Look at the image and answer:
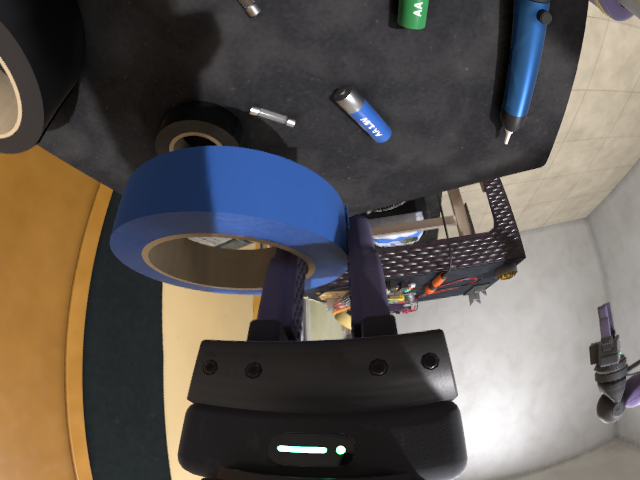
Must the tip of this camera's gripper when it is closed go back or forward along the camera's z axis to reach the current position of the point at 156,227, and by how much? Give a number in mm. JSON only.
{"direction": "back", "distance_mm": 50}

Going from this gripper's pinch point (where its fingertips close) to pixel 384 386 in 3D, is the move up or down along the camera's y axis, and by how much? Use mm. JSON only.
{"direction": "down", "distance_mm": 38}

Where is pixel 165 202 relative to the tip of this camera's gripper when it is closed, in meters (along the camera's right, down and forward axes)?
(-0.049, -0.008, -0.057)

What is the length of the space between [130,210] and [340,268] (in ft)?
0.300

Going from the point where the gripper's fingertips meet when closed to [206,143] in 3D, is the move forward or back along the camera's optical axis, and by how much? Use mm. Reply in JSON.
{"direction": "forward", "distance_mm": 57}

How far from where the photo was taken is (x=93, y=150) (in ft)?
0.554

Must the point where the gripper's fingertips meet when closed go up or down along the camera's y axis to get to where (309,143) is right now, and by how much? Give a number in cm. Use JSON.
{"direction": "up", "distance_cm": 6.9}

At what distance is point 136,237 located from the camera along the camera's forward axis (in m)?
0.086

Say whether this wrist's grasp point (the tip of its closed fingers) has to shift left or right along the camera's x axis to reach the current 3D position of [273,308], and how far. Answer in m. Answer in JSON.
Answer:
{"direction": "left", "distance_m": 0.018}

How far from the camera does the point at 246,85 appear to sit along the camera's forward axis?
14.4 centimetres

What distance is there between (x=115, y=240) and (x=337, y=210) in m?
0.091

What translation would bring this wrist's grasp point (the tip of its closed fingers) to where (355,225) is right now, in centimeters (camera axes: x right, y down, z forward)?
(1.2, -0.2, -1.4)

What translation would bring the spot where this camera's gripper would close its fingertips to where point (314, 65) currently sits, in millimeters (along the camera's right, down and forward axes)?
(-6, -95, 4)

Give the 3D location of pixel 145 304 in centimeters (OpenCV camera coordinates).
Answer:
(-23.3, 8.6, 31.1)

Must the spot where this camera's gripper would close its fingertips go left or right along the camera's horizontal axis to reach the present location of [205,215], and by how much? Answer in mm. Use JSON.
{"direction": "left", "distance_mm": 36}

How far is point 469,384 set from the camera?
1.948 metres

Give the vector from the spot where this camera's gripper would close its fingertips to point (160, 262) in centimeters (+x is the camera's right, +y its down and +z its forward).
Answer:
(-8.4, 1.5, -0.6)

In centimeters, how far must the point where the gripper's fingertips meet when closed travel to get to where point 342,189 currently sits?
13.6

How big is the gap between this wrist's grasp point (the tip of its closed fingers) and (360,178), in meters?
0.128

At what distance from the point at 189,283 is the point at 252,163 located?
0.097 meters
